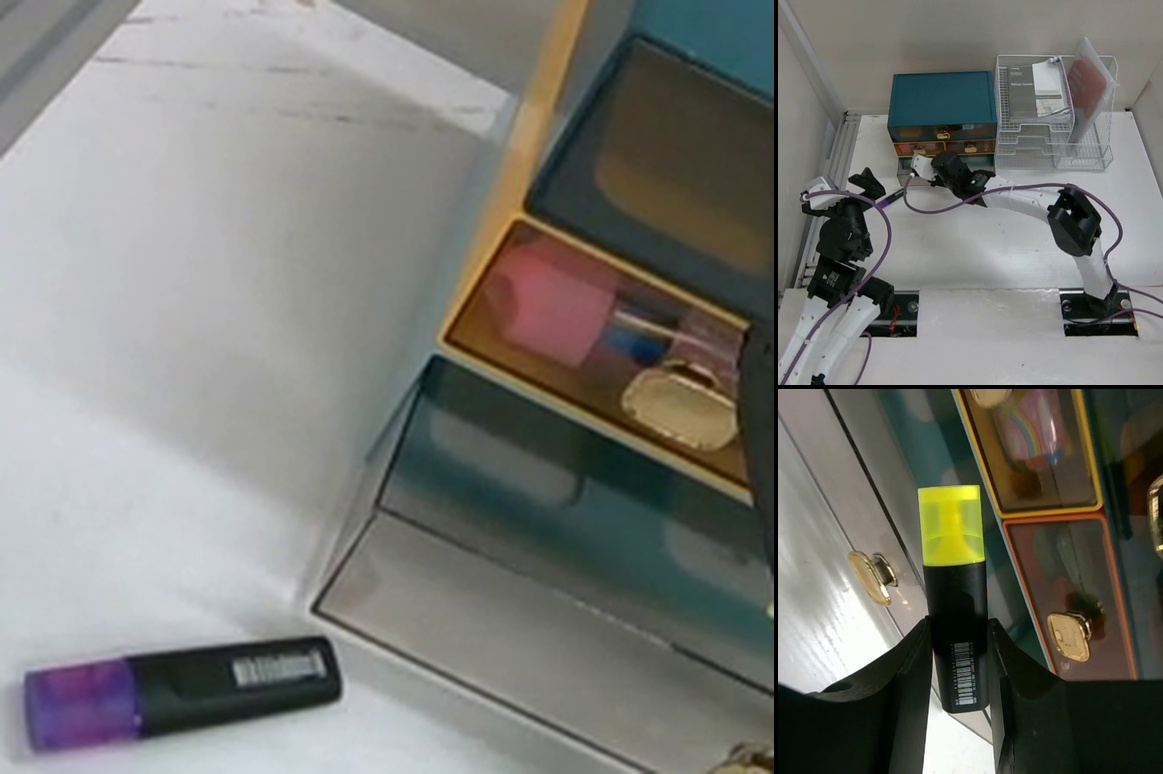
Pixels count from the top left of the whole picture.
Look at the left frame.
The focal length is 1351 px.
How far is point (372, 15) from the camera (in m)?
0.77
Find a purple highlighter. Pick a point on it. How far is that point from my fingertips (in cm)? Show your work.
Where the fingertips would meet: pixel (332, 356), depth: about 14.9 cm
Purple highlighter: pixel (177, 686), depth: about 43.1 cm
Forward = object depth - fingertip depth = 43.1 - 14.9 = 28.2 cm
Right of the fingertips: about -6.1 cm
Down from the fingertips: about 13.7 cm
Straight-line distance = sqrt(forward^2 + right^2 + down^2) = sqrt(28.2^2 + (-6.1)^2 + 13.7^2) = 31.9 cm
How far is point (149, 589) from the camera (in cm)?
46.6
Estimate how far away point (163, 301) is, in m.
0.56
